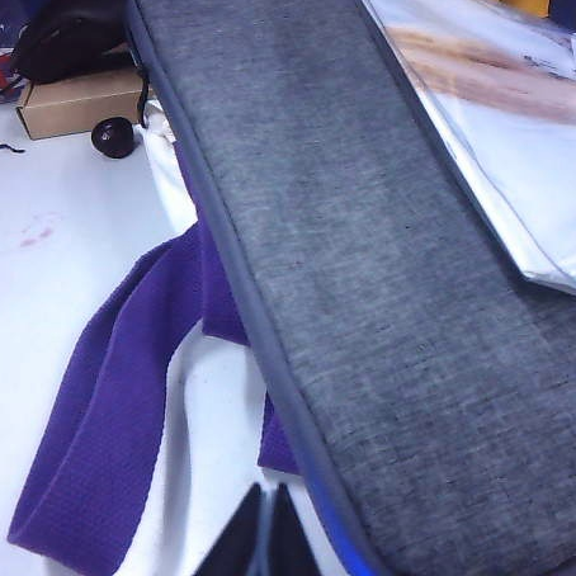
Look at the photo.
[request] Would the gripper have to move left or right to meet the grey fabric case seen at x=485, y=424? Return JSON.
[reply] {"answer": "right"}
[request] how far forward must the claw go to be level with the grey fabric case
I need it in inches. Return JSON.
[reply] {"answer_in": 1.7}
